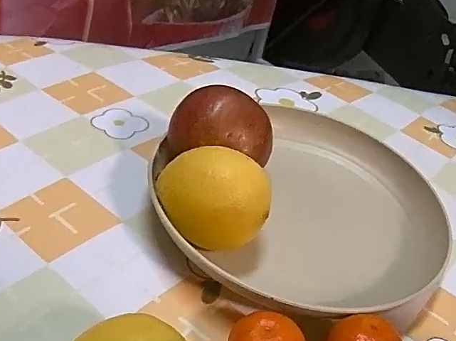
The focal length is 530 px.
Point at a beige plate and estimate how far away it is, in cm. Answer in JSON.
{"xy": [356, 231], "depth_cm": 34.3}
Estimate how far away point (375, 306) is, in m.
0.27
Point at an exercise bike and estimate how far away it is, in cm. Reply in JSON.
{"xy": [336, 10], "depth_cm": 131.5}
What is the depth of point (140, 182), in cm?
34.1
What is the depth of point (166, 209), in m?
0.28
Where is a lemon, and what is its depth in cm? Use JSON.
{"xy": [214, 192], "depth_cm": 27.3}
